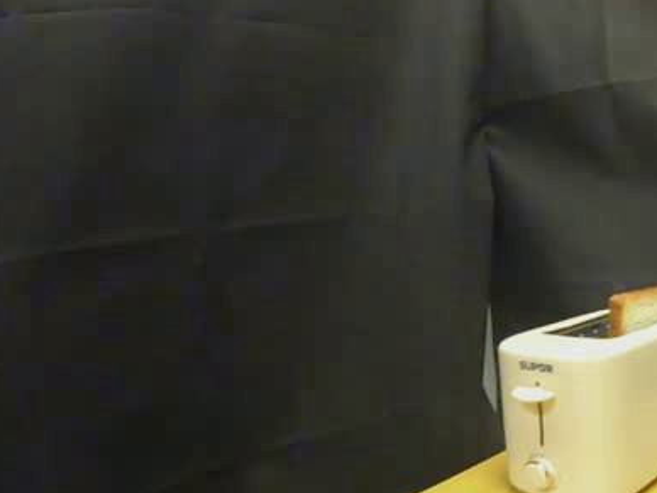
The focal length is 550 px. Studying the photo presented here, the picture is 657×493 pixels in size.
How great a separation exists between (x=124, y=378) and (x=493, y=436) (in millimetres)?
643

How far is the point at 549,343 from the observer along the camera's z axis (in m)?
0.42

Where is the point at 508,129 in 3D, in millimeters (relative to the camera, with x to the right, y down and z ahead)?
(309, -251, 957)

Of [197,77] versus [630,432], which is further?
[197,77]

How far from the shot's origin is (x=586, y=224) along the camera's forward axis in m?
0.82

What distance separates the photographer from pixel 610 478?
359 mm

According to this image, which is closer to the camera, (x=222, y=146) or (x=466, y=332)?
(x=222, y=146)

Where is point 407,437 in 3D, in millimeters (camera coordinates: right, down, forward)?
(115, 352, 845)

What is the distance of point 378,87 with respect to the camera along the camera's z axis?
2.921 ft

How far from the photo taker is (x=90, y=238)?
0.70m

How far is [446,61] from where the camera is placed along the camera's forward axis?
94.5cm

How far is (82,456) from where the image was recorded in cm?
66.3

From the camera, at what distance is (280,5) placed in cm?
83.7

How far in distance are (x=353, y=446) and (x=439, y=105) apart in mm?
658

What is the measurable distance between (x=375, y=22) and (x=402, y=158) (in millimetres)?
286

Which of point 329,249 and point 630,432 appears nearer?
point 630,432

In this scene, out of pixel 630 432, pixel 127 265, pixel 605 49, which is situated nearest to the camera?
pixel 630 432

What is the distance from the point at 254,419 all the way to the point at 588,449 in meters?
0.51

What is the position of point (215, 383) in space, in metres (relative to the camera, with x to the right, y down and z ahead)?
(-0.167, 0.206, 0.753)

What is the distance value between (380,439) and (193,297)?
384 millimetres

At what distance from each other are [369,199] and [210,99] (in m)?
0.31

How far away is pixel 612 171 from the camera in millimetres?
787

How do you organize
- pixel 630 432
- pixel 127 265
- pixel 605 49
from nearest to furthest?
1. pixel 630 432
2. pixel 127 265
3. pixel 605 49
